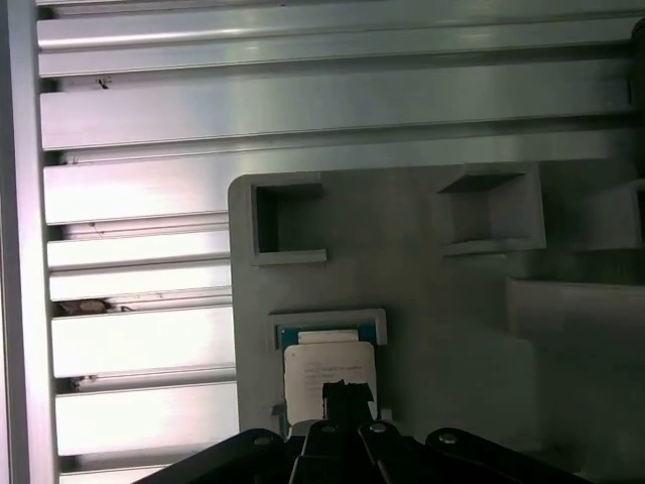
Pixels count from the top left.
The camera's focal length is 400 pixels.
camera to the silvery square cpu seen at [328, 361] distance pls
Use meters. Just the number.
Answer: 0.188
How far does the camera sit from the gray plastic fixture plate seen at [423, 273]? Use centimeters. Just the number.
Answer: 20.5
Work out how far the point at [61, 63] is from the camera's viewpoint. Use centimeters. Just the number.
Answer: 21.2
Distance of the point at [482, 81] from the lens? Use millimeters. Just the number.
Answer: 216
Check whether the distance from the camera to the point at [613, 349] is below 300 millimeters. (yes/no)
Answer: Yes
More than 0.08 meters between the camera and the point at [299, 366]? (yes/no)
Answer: Yes
